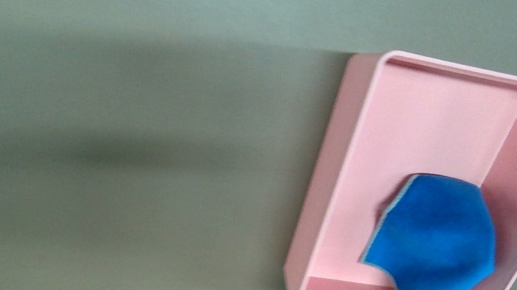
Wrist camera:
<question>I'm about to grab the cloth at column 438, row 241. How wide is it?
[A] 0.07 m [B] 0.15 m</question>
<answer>B</answer>
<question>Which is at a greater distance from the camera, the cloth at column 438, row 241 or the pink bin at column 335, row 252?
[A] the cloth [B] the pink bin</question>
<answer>B</answer>
